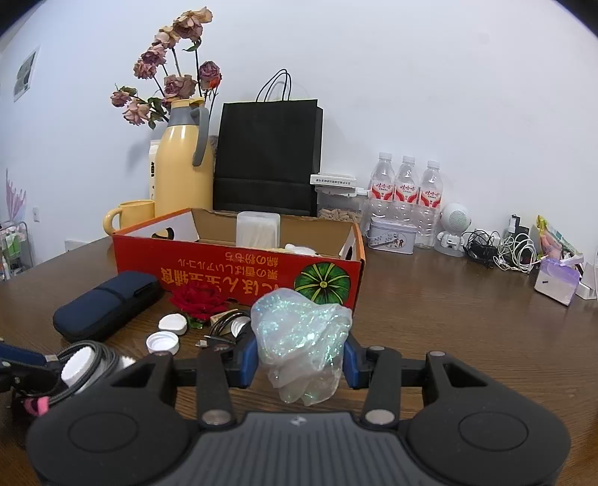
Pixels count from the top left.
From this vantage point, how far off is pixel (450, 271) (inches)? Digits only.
19.8
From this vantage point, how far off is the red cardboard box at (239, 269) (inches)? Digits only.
11.7
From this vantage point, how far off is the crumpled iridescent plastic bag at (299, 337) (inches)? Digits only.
4.7
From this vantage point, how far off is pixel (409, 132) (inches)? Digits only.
24.2
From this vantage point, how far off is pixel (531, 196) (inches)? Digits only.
22.5
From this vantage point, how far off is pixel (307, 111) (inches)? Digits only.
21.6
